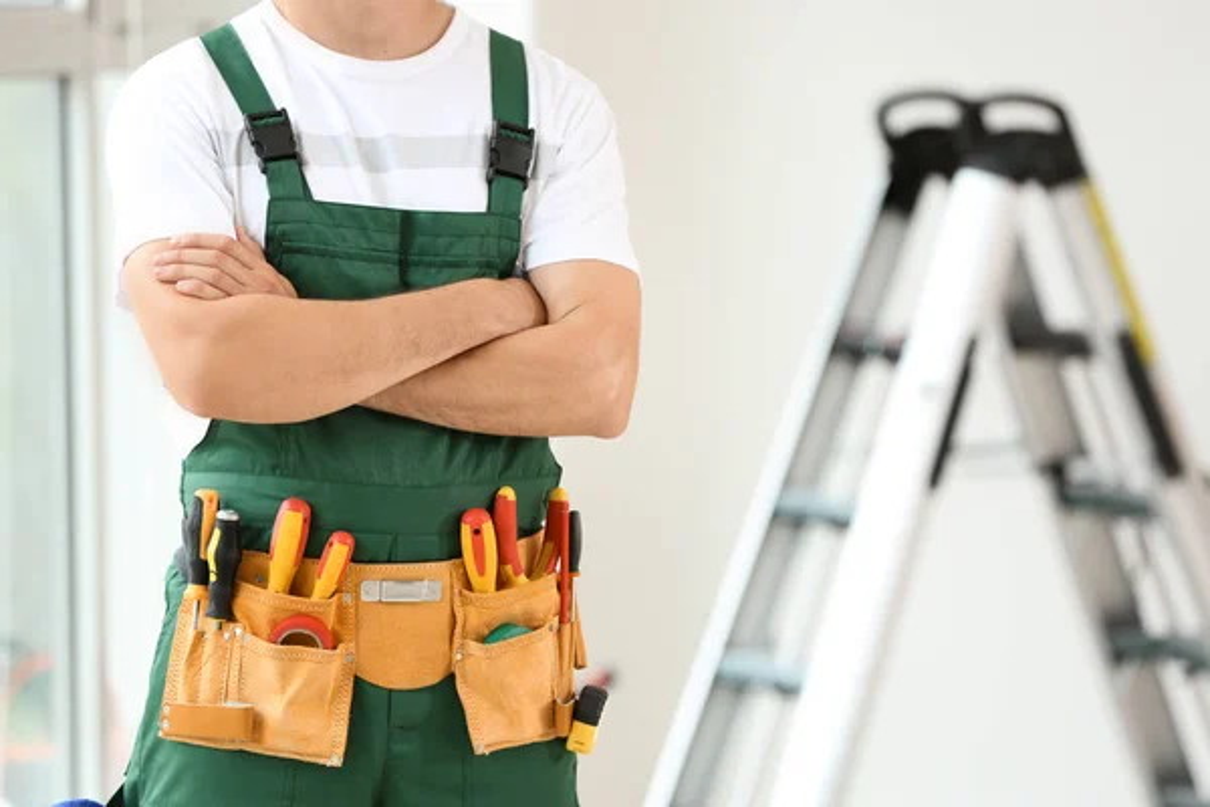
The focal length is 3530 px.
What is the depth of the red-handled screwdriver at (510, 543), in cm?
354.4
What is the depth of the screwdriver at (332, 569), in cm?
345.2
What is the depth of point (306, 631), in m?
3.459
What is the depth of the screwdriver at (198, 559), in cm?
348.2
